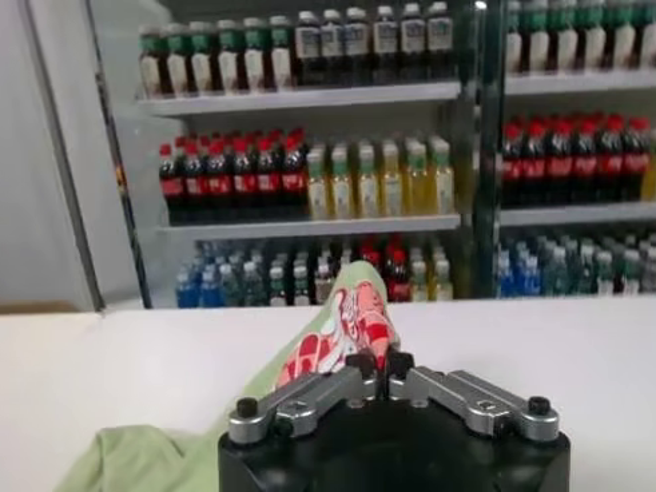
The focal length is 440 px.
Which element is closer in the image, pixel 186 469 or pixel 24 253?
pixel 186 469

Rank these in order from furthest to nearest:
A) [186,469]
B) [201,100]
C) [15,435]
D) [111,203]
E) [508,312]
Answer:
1. [111,203]
2. [201,100]
3. [508,312]
4. [15,435]
5. [186,469]

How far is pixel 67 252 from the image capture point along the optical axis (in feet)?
6.778

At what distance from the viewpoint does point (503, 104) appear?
109.0 cm

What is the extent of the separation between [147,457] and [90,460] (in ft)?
0.146

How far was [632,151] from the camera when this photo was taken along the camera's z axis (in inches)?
46.82

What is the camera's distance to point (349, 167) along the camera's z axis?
129.6 cm

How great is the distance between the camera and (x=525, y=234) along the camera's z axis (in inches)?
57.10

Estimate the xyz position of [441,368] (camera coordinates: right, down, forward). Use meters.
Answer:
(0.117, 0.125, 0.443)

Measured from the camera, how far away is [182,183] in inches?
51.62

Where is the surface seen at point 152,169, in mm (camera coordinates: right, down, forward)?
(-519, -228, 1342)

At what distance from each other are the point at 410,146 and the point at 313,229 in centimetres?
37.1

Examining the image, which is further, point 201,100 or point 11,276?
point 11,276

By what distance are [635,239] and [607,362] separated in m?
1.171

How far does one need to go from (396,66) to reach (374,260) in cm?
55.2

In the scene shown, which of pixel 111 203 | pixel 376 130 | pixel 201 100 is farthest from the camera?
pixel 111 203

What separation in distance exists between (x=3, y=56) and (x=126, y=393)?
195.5 centimetres

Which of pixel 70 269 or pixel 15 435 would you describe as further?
pixel 70 269

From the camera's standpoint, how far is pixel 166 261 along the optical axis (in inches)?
55.96

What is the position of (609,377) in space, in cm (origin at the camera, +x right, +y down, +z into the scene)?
(27.1, 12.6, 40.5)

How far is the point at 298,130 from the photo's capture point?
1.460 m

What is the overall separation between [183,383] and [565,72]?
123.4cm

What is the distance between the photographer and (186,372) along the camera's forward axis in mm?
474
